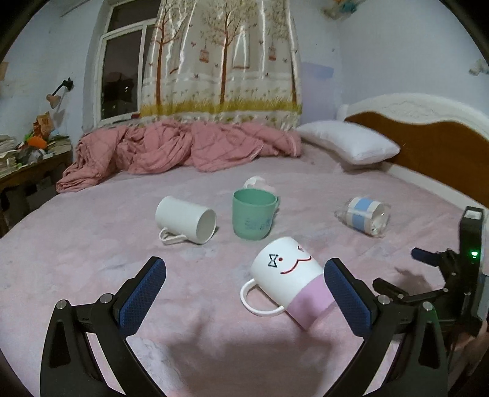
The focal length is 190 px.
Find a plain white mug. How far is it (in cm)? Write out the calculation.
Location: (185, 220)
Endpoints: (185, 241), (186, 201)
Size in pixels = √((186 − 185)² + (241 − 201)²) = 40 px
Actual size ≈ 7.9 cm
Depth = focal length × actual size ÷ size in pixels = 190 × 7.9 ÷ 40 = 37.5 cm
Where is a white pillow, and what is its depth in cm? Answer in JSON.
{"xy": [348, 142], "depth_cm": 79.1}
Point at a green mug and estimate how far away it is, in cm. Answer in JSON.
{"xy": [252, 217], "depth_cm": 35.6}
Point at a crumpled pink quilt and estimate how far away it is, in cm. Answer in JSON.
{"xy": [183, 147], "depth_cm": 96.7}
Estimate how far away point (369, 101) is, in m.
0.994
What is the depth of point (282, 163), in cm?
102.8
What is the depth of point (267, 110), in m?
1.206
